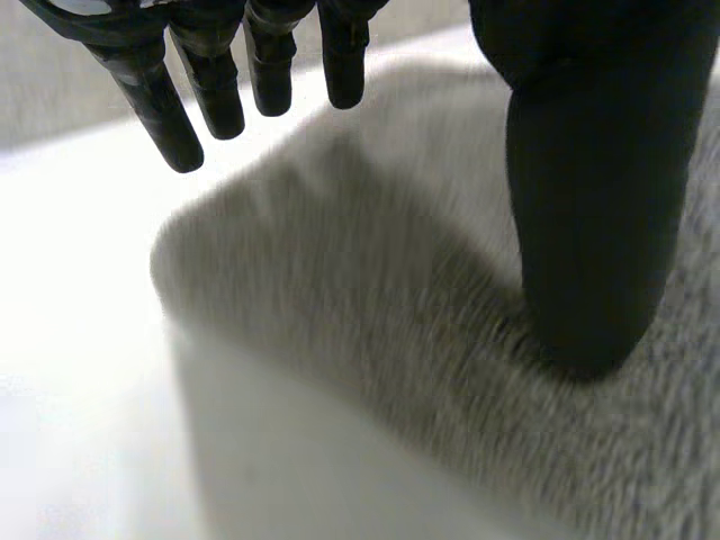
depth from camera for the spot at (82, 369)
Reply in plain English.
Looks like 0.319 m.
How far does the camera sit from the spot at (137, 344)? Reply in plain English.
0.334 m or so.
Need to know how much deeper the spot at (110, 221) is than the spot at (305, 450). Reply in plain English.
Roughly 0.162 m.
Check if the spot at (42, 521) is closer to camera than the spot at (82, 425). Return a boolean.
true
What is the distance between the spot at (110, 221) and the spot at (42, 521), measured point to point? Reply in plain English.
That's roughly 0.280 m.
